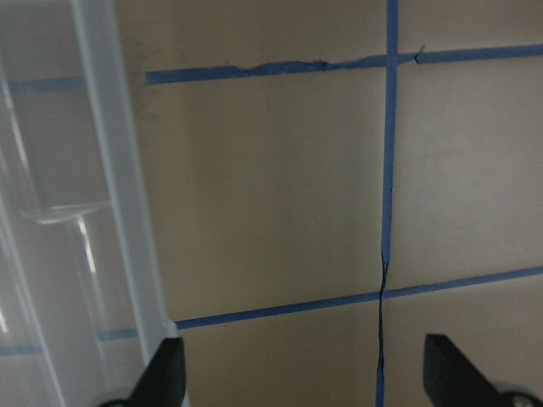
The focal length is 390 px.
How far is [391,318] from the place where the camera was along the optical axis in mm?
435

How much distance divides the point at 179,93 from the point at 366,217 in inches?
8.33

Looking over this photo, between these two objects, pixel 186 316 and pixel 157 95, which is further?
pixel 186 316

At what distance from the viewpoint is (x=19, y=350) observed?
379mm

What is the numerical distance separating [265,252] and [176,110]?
0.515 feet

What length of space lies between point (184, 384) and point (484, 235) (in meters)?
0.38

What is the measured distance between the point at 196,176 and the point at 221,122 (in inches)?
2.12

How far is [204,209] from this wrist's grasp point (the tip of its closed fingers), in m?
0.23

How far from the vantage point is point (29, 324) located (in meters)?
0.37

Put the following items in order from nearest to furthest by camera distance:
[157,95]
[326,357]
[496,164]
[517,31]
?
[157,95], [517,31], [496,164], [326,357]

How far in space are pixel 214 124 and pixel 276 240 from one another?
126 mm

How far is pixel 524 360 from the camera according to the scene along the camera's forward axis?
1.594 ft

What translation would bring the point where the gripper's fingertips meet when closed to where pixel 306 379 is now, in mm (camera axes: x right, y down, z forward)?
(23, 142, 284)

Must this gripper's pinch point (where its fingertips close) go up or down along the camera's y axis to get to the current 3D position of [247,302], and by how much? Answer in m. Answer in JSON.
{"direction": "down", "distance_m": 0.044}

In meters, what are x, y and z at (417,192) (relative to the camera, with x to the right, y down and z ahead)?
(0.141, -0.008, 0.392)

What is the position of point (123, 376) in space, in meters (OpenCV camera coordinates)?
(-0.159, 0.182, 0.406)

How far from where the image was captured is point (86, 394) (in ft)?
1.33

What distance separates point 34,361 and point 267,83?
0.35 m

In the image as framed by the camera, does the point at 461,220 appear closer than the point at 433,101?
No

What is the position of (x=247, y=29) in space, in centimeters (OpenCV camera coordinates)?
(-2.4, -14.1, 32.2)

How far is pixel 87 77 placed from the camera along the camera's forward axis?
1.033 feet

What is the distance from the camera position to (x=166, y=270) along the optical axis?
1.235 feet

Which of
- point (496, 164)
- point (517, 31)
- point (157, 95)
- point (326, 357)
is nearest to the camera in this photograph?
point (157, 95)

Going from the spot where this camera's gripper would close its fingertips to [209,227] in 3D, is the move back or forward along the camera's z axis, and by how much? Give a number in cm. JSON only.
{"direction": "forward", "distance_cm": 21.1}

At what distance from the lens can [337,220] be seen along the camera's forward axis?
1.273 feet

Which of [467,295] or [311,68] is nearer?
[311,68]

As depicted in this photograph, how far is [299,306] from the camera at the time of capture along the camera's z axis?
412 millimetres
